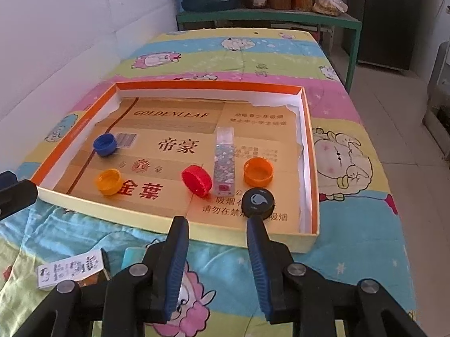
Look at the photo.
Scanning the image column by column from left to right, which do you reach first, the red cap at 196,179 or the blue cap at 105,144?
the blue cap

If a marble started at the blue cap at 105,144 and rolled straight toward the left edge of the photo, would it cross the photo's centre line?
no

